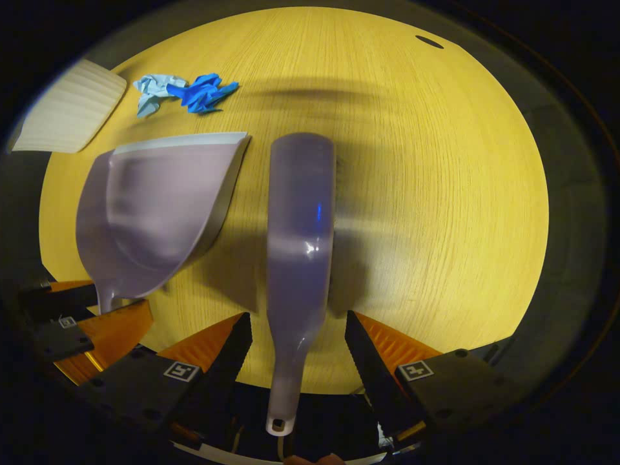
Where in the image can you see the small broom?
(300, 232)

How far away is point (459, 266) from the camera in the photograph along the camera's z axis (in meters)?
0.151

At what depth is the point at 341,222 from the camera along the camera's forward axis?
154mm

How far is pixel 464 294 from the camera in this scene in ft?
0.498

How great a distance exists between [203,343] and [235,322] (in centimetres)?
3.0

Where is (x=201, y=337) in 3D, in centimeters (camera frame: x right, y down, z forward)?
(-6.2, 7.0, 9.4)

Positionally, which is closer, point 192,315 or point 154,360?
point 154,360

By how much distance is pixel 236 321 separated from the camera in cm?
11.8

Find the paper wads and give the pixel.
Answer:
(181, 90)

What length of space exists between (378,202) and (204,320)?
0.663 feet

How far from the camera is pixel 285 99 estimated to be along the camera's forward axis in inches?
5.90

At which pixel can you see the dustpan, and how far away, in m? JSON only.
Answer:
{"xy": [155, 206], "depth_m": 0.162}

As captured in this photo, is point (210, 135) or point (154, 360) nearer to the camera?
point (154, 360)

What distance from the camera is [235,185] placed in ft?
0.522

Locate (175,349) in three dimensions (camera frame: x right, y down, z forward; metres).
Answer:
(-0.070, 0.071, 0.076)

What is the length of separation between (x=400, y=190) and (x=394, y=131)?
0.197 feet

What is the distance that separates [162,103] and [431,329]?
0.415m

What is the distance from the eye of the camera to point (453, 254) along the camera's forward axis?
0.493ft

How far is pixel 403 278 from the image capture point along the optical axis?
0.154m
